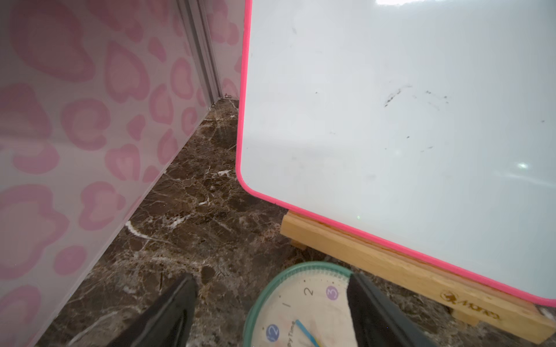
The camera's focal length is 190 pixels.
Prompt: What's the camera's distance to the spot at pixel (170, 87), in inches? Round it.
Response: 14 inches

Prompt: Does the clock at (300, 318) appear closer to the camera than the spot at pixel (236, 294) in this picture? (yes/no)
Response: Yes

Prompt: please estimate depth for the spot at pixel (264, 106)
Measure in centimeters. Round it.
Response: 16 centimeters

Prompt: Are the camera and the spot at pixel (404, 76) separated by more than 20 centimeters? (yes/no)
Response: No

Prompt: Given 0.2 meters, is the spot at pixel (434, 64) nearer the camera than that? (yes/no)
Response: Yes

